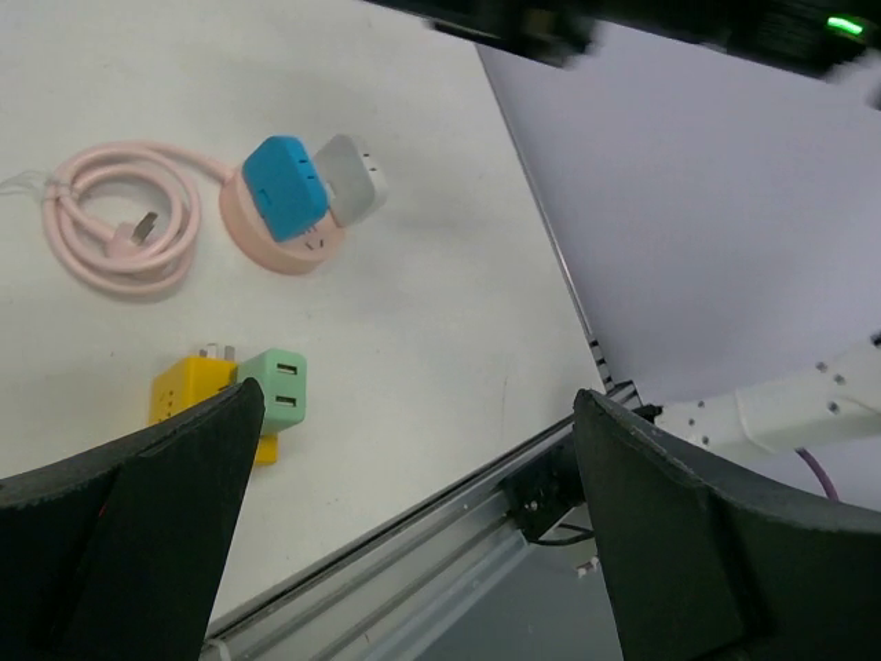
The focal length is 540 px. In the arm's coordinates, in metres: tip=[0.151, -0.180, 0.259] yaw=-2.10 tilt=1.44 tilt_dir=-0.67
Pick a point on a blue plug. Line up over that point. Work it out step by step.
Blue plug: at (280, 175)
Going straight down, the gripper lands at: (114, 507)
Gap right in the picture ≈ 0.025 m
Gap up in the picture ≈ 0.223 m
Picture right, in the arm's axes = (cos(yaw), sin(yaw)) = (cos(-2.10), sin(-2.10)) = (-0.505, -0.863)
Picture up, in the arm's axes = (-sin(yaw), cos(yaw)) = (0.863, -0.505)
Move = gap right × picture right + gap up × picture up = 0.025 × (-0.505, -0.863) + 0.223 × (0.863, -0.505) = (0.180, -0.134) m
Goal = tip + move = (0.151, -0.180) + (0.180, -0.134) = (0.331, -0.314) m
Length of the move = √(0.180² + (-0.134)²) = 0.224 m
Lined up before moving (within 0.02 m)? 0.224 ≥ 0.02, so no
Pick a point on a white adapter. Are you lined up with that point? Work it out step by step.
White adapter: at (350, 172)
Going straight down, the gripper lands at: (114, 507)
Gap right in the picture ≈ 0.078 m
Gap up in the picture ≈ 0.260 m
Picture right, in the arm's axes = (cos(yaw), sin(yaw)) = (cos(-2.10), sin(-2.10)) = (-0.505, -0.863)
Picture up, in the arm's axes = (-sin(yaw), cos(yaw)) = (0.863, -0.505)
Move = gap right × picture right + gap up × picture up = 0.078 × (-0.505, -0.863) + 0.260 × (0.863, -0.505) = (0.185, -0.199) m
Goal = tip + move = (0.151, -0.180) + (0.185, -0.199) = (0.336, -0.379) m
Length of the move = √(0.185² + (-0.199)²) = 0.272 m
Lined up (within 0.02 m)? 0.272 ≥ 0.02, so no
